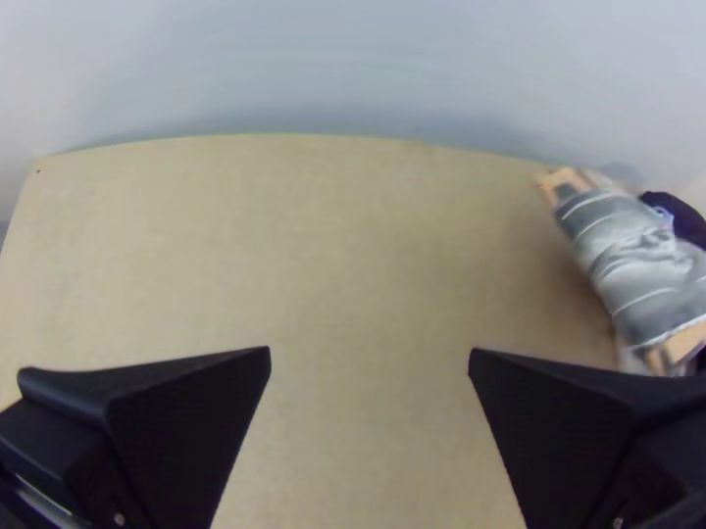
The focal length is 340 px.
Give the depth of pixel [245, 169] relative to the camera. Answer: Approximately 368 millimetres
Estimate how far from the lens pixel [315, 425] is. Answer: Approximately 272 millimetres
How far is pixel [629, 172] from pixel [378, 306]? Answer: Approximately 668 millimetres
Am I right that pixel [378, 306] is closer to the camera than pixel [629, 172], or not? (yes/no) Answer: Yes
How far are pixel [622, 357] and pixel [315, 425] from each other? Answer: Approximately 406 millimetres
